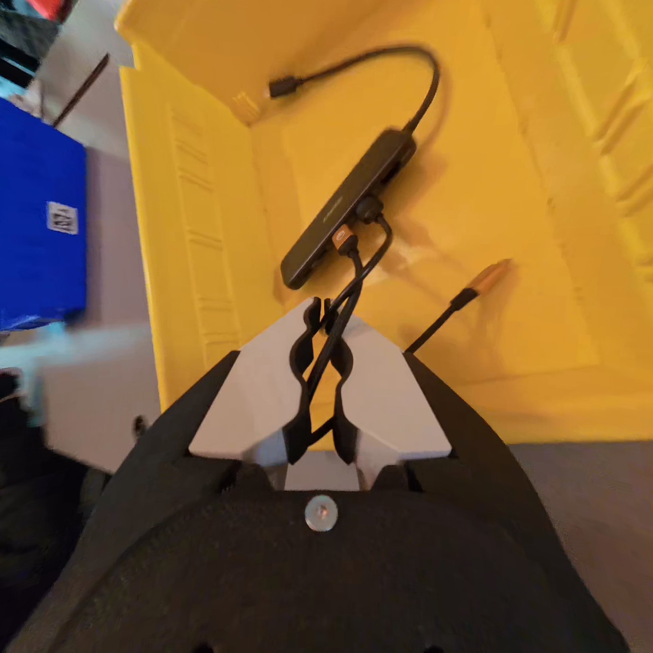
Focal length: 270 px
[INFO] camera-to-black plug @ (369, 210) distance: 16.7cm
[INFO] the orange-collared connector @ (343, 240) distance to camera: 17.1cm
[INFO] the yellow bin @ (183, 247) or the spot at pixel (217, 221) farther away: The spot at pixel (217, 221)
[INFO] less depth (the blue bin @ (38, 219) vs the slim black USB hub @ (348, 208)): The slim black USB hub
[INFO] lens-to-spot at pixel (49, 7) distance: 233.1cm
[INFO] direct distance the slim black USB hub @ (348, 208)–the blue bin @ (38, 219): 46.4cm
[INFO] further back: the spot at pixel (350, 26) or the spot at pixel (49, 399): The spot at pixel (49, 399)
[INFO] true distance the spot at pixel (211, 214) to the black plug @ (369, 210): 11.4cm
